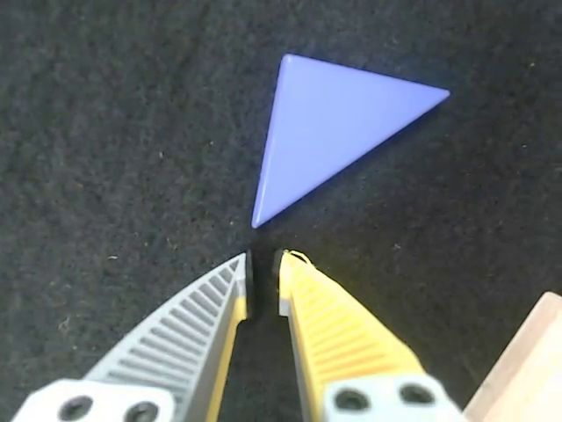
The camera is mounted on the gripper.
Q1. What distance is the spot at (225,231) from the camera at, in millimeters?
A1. Close to 122 millimeters.

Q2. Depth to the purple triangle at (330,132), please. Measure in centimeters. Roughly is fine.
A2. It's roughly 11 centimeters from the lens.

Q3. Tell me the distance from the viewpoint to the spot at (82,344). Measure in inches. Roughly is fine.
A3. Approximately 5 inches.

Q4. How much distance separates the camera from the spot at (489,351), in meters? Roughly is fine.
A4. About 0.13 meters.

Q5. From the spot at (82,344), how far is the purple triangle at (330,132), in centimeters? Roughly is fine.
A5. It comes to 10 centimeters.

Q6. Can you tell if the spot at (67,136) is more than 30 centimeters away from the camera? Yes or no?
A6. no

